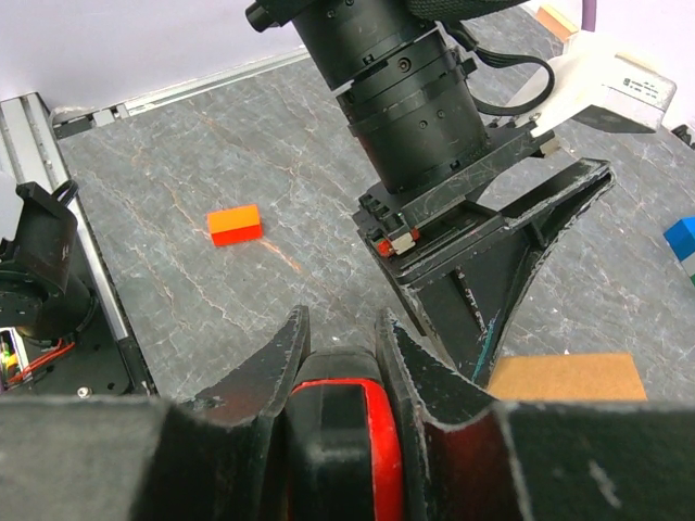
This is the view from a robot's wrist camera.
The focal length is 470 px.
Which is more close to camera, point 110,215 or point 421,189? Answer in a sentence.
Depth-wise, of point 110,215 and point 421,189, the nearer is point 421,189.
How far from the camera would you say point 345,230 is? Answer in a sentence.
Point 345,230 has a depth from the camera of 0.509 meters.
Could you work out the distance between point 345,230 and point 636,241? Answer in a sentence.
A string stretched from point 345,230 to point 636,241 would measure 0.331 meters.
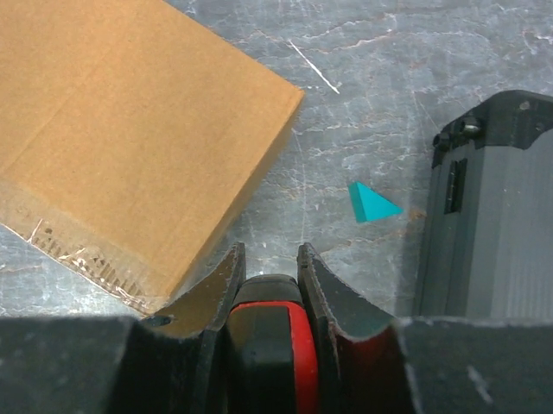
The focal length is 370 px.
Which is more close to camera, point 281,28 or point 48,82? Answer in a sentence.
Depth-wise, of point 281,28 and point 48,82, the nearer is point 48,82.
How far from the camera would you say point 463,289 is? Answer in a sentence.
Point 463,289 has a depth from the camera of 0.256 meters.
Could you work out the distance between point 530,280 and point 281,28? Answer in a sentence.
A string stretched from point 530,280 to point 281,28 would measure 0.293 meters.
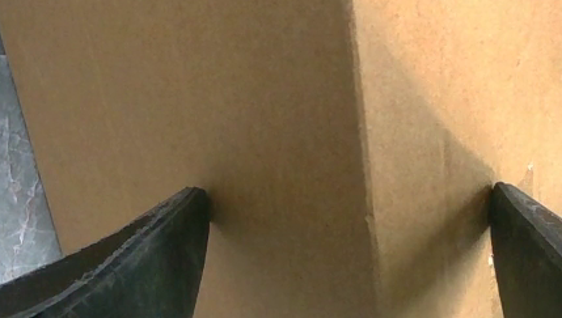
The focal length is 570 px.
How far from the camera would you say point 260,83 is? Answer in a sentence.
Point 260,83 has a depth from the camera of 0.113 meters.
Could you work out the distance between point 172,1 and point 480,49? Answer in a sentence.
A string stretched from point 172,1 to point 480,49 would measure 0.068 meters.
